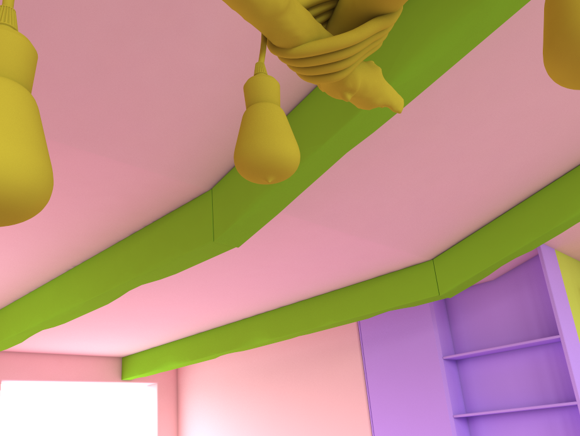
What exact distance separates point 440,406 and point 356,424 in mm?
921

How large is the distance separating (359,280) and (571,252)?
1.87 metres

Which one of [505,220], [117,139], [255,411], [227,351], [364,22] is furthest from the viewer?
[255,411]

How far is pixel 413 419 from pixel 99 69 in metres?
3.95

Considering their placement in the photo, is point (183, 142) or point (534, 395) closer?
point (183, 142)

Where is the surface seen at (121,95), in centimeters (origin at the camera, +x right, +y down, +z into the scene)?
(-63, -45, 209)

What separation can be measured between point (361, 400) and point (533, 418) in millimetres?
1507

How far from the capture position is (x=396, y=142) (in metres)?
2.79

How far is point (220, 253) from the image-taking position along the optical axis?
9.01ft

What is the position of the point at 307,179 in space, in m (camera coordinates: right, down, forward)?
(0.07, -0.16, 2.37)

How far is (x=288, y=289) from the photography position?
452 cm

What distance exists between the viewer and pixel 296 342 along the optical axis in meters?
5.91

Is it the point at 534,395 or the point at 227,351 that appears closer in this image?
the point at 534,395

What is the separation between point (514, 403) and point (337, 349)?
1719 mm

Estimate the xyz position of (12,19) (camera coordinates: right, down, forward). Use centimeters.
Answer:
(-25, -18, 51)

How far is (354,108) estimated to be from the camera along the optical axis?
2.13 meters

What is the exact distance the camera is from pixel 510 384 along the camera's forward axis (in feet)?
14.7

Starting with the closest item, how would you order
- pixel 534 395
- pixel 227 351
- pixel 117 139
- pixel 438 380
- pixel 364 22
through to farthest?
pixel 364 22 → pixel 117 139 → pixel 534 395 → pixel 438 380 → pixel 227 351

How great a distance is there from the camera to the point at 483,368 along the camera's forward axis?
15.3 feet

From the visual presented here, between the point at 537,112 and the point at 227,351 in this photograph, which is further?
the point at 227,351

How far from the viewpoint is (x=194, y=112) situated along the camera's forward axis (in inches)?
88.9

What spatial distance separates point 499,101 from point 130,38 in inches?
69.9

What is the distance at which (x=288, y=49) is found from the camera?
929mm
